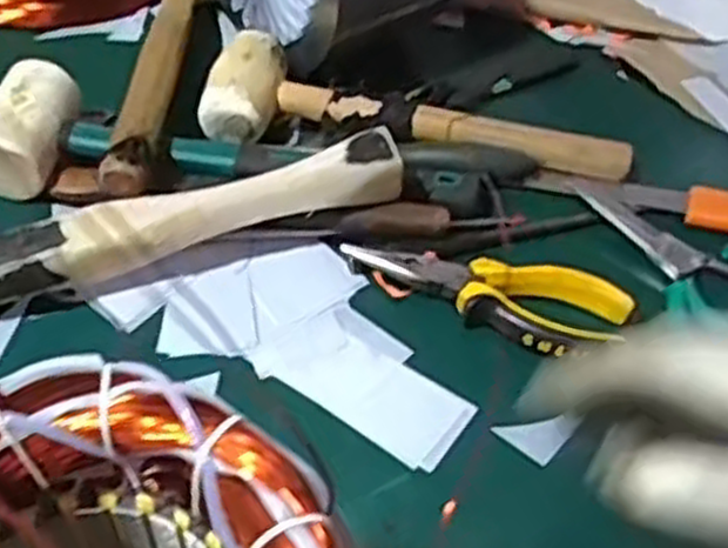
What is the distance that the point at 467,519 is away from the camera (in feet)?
1.396

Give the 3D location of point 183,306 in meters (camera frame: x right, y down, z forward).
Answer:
(-0.097, 0.018, 0.494)

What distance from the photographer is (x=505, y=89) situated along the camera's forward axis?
0.634 metres

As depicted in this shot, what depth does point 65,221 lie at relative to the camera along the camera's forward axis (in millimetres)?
479

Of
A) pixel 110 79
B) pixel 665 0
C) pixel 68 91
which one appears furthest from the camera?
pixel 665 0

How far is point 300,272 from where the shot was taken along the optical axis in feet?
1.697

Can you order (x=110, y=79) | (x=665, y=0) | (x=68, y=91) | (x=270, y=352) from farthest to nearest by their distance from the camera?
(x=665, y=0), (x=110, y=79), (x=68, y=91), (x=270, y=352)

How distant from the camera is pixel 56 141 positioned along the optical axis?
53.8 centimetres

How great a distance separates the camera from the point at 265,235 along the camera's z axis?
0.536m

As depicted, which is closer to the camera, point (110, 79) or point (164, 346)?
point (164, 346)

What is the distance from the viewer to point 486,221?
545 millimetres

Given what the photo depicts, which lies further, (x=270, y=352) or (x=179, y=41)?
(x=179, y=41)

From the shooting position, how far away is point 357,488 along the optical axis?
432 millimetres

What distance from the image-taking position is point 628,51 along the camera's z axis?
2.253 feet

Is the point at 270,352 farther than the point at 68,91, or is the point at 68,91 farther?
the point at 68,91

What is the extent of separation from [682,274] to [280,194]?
22.4 centimetres

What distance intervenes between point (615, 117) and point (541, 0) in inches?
4.56

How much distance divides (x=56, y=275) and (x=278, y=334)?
11.8 centimetres

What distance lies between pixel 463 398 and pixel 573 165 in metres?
0.176

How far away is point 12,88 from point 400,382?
0.278 meters

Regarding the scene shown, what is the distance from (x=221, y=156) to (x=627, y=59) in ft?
1.011

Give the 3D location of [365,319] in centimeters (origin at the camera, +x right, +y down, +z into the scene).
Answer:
(0.0, 2.5, 49.6)

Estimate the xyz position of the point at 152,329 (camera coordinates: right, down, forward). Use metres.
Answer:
(-0.113, 0.030, 0.488)
